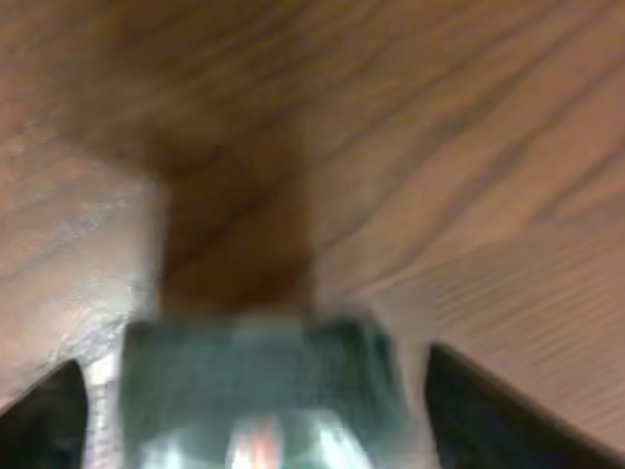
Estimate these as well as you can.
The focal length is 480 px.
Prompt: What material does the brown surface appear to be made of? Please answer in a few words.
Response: Wood, or a wood-grain finish

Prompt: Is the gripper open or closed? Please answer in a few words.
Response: Open, with its fingers apart

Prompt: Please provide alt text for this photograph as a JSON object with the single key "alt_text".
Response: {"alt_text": "A blurry close-up of a dark greenish object with pale and reddish markings, positioned between two dark gripper fingers above a brown wood-grain surface."}

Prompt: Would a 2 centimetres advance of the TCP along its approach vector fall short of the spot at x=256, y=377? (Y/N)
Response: Y

